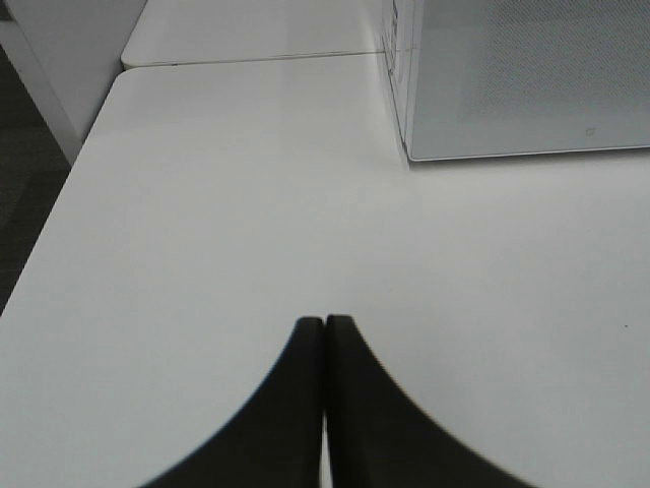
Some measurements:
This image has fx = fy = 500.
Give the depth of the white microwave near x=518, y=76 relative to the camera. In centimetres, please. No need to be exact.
Estimated at 46 cm.

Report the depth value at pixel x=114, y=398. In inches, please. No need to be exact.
Roughly 15 in from the viewpoint.

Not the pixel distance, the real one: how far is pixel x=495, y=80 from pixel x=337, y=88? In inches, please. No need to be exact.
That's roughly 10 in.

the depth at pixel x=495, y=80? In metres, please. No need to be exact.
Around 0.46 m.

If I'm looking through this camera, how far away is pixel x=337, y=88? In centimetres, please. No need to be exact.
It's roughly 66 cm from the lens.

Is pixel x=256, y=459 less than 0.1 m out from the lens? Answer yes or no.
Yes.

